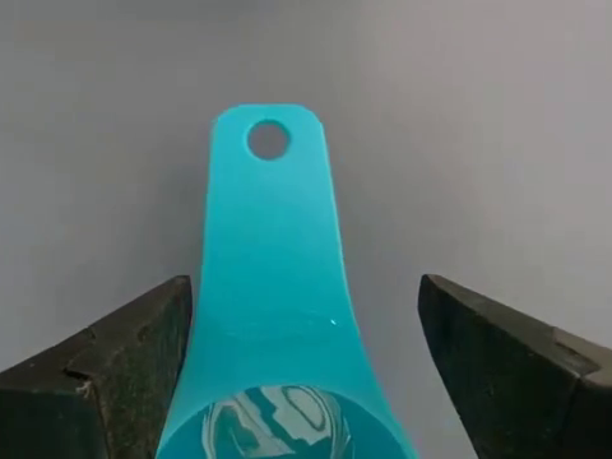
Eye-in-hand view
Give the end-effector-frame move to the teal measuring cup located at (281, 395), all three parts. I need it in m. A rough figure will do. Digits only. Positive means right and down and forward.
-0.01, +0.02, -0.01
